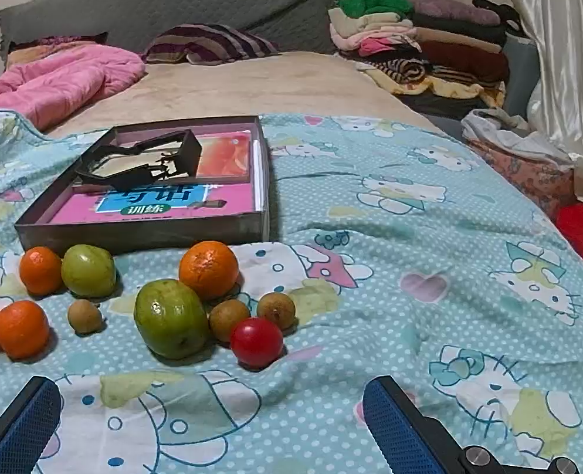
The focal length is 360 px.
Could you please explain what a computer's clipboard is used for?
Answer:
It temporarily holds copied or cut content so that it can be pasted elsewhere.
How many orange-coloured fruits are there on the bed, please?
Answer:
There are three orange-coloured fruits.
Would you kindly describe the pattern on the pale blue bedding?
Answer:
It has white polka dots with cartoon cats and hearts.
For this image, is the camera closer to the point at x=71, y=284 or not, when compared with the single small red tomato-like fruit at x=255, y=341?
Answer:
No
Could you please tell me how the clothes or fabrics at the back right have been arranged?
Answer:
Folded and stacked
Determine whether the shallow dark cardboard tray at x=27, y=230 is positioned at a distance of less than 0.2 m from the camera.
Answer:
No
